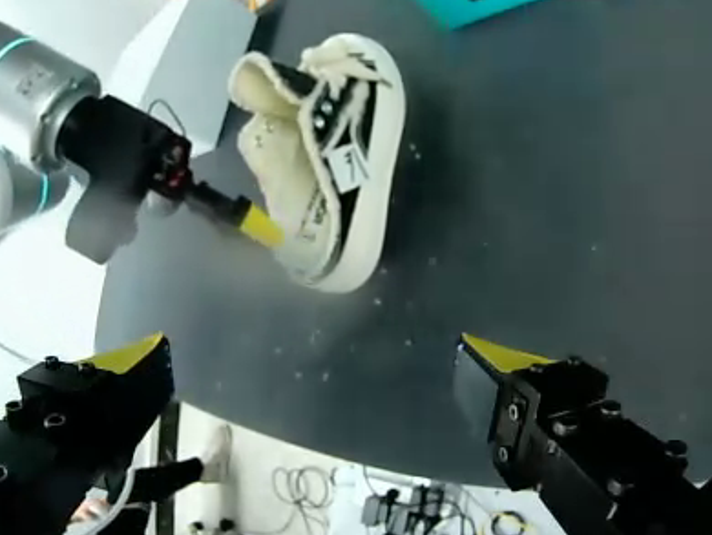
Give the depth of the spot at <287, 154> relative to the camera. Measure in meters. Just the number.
0.321
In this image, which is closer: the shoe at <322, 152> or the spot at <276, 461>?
shoe at <322, 152>
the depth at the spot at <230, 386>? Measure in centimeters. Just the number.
39.7
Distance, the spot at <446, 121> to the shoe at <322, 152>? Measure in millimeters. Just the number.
115
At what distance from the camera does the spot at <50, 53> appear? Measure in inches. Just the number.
7.6
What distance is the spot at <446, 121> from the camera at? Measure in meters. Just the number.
0.310
